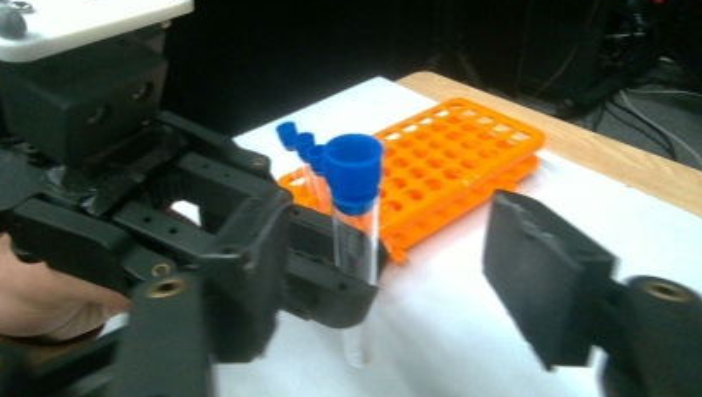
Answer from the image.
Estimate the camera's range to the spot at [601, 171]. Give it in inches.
16.0 in.
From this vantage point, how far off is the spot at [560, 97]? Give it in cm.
147.9 cm.
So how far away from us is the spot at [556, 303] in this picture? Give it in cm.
7.0 cm.
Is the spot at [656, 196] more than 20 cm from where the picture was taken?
Yes.
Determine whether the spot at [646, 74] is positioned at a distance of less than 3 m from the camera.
Yes.
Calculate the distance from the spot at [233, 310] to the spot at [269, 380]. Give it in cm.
22.0 cm.
